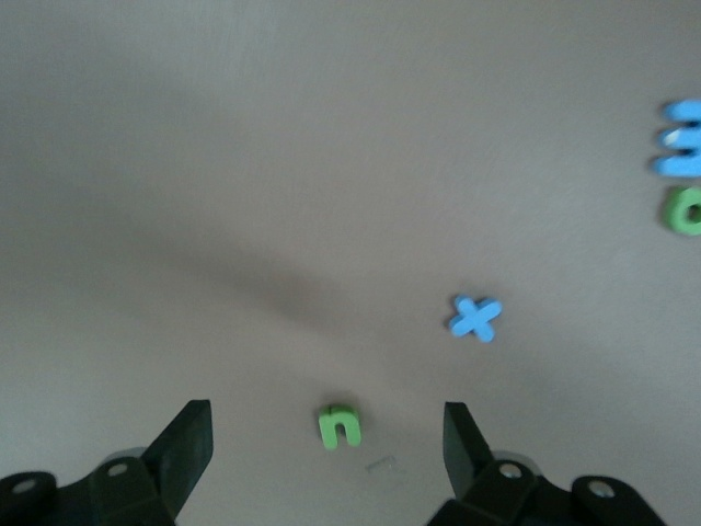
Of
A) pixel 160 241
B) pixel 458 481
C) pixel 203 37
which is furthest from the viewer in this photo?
pixel 160 241

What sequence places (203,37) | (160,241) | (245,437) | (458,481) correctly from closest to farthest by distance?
(458,481), (203,37), (160,241), (245,437)

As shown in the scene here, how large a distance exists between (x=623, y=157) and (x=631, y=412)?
0.511 feet

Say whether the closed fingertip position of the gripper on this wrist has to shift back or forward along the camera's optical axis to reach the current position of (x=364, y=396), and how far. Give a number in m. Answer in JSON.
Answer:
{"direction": "forward", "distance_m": 0.092}

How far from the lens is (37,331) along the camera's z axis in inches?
9.59

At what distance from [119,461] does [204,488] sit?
0.19 m

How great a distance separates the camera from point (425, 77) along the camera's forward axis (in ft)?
0.70

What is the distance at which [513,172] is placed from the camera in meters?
0.23

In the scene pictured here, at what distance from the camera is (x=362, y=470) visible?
269 millimetres

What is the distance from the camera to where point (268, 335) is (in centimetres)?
24.6

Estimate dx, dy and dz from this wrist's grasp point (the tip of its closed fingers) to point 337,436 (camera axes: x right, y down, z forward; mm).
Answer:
(0, 43, 99)

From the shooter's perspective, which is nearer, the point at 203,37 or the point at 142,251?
the point at 203,37

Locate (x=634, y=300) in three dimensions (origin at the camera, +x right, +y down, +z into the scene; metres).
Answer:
(0.162, 0.019, 0.243)

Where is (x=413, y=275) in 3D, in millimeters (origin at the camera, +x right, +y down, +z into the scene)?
(33, 4, 238)

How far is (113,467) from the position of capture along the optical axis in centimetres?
10.6

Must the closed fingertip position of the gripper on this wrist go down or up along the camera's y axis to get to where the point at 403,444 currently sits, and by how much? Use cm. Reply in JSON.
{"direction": "down", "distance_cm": 4.8}

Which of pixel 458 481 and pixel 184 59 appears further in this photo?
pixel 184 59

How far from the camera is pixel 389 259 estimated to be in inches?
9.28

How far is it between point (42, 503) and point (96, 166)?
0.581ft

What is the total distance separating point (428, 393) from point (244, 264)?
0.436 ft

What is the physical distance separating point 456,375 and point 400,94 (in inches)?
6.35

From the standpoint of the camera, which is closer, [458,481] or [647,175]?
[458,481]

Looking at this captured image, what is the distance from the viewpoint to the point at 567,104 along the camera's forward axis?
0.711ft

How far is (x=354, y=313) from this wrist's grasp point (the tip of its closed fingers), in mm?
87

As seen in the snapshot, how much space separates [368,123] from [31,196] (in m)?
0.18

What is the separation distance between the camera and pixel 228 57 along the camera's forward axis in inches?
8.25

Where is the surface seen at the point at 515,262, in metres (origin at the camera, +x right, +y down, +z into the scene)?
(0.090, -0.003, 0.237)
